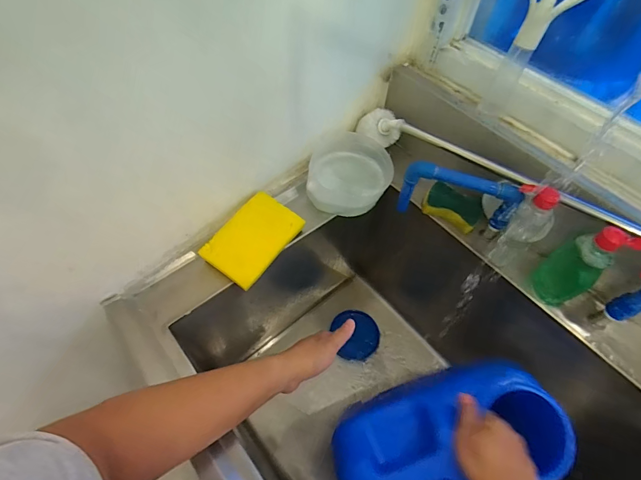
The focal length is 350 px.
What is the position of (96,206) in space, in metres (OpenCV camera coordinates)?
(-0.255, -0.038, 0.397)

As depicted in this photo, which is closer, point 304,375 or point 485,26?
point 304,375

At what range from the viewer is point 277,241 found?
55.7 cm

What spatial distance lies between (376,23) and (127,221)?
487 millimetres

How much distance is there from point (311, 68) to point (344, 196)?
0.677 ft

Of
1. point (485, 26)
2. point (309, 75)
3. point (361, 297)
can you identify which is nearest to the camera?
point (309, 75)

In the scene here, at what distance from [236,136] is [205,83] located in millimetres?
85

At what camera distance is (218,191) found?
1.786ft

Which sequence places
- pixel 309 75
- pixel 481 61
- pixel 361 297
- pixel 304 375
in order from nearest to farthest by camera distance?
pixel 304 375 → pixel 309 75 → pixel 481 61 → pixel 361 297

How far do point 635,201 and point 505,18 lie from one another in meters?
0.432

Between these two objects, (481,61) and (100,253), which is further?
(481,61)

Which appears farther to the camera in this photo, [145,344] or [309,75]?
[309,75]

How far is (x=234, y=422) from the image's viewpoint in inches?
14.78

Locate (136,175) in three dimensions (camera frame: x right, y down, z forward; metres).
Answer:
(-0.223, -0.078, 0.422)

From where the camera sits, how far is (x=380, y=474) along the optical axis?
46.9 centimetres

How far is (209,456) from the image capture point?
444 millimetres

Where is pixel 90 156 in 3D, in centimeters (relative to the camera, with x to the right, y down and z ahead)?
(-23.4, -8.5, 35.4)

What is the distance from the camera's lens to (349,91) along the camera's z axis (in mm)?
633

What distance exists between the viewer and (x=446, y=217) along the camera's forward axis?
62.5cm

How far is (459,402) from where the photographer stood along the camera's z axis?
47.7 centimetres

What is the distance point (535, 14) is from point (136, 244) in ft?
2.102

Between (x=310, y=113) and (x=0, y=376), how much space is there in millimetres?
568

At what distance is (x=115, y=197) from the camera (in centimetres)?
41.1
